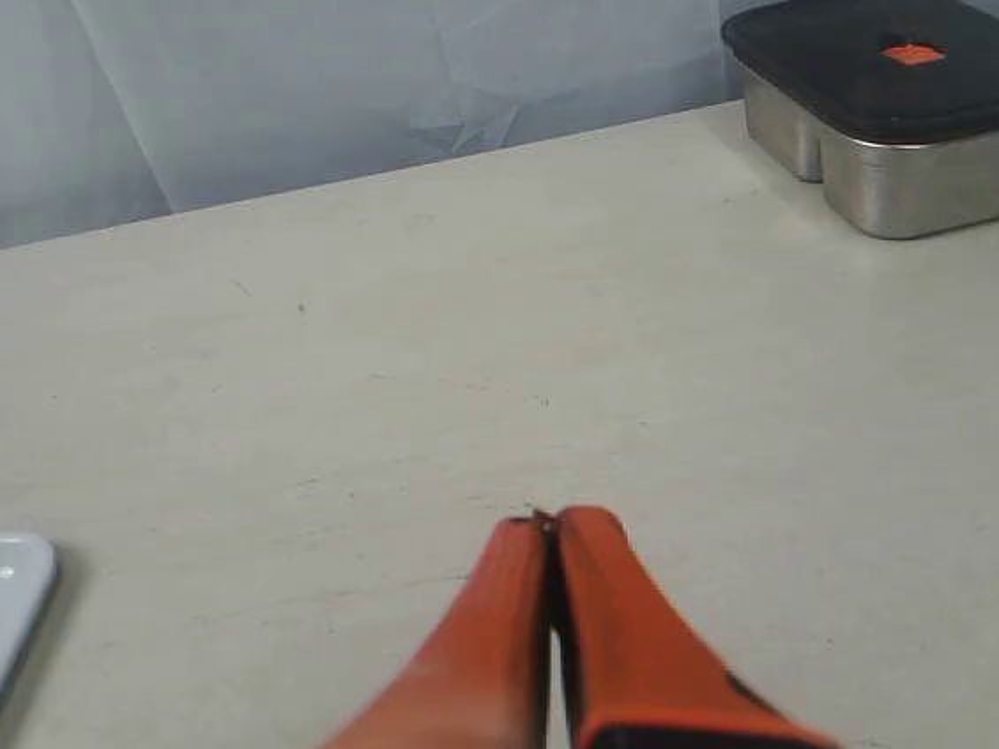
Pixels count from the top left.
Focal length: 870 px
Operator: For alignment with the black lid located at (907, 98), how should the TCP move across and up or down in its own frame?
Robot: right 18.5 cm, then up 3.5 cm
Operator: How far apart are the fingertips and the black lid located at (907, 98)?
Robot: 40.6 cm
